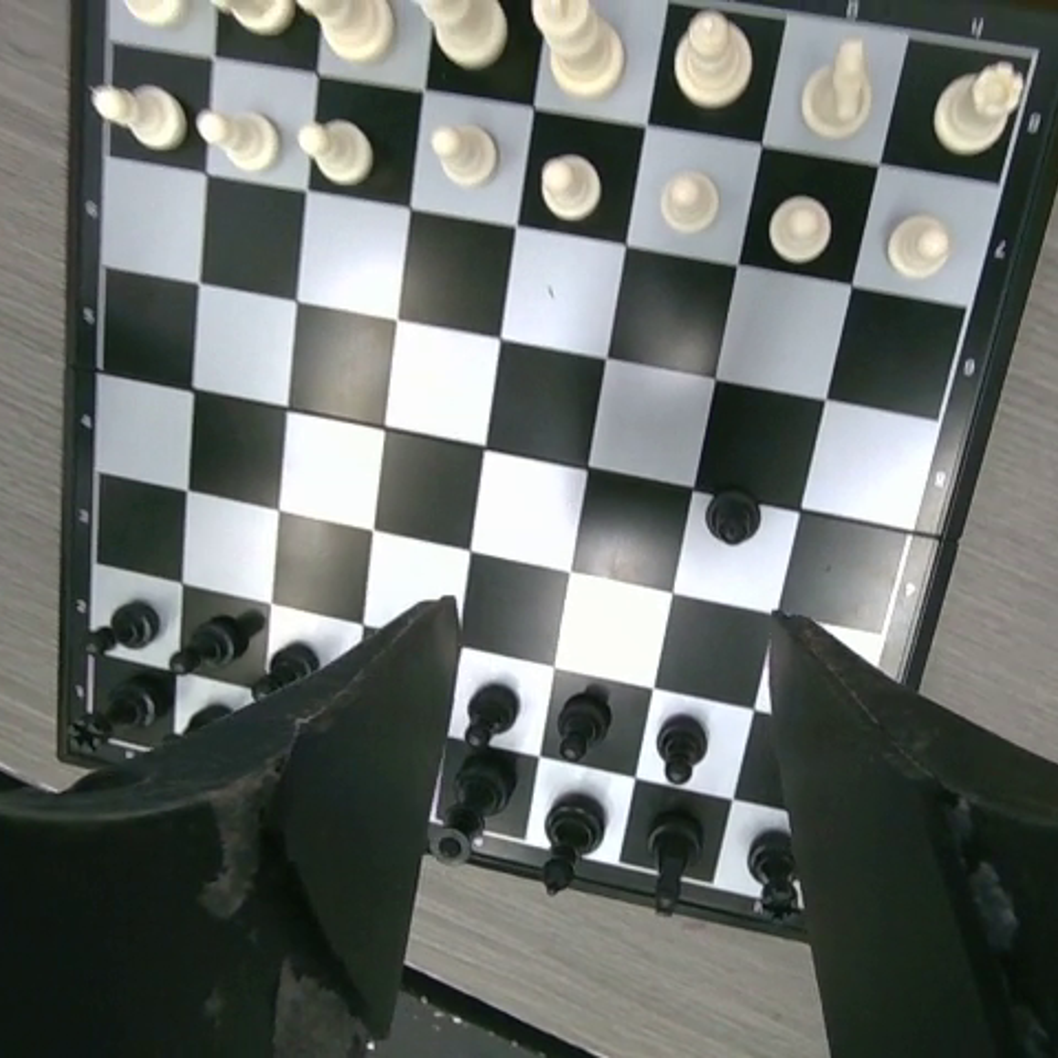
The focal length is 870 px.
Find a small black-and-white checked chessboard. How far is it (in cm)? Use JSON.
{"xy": [373, 397], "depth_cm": 25.7}
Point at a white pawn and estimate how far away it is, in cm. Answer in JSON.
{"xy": [148, 111], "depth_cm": 24.2}
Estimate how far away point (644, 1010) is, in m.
0.313
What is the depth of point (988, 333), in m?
0.232
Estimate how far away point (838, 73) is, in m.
0.197
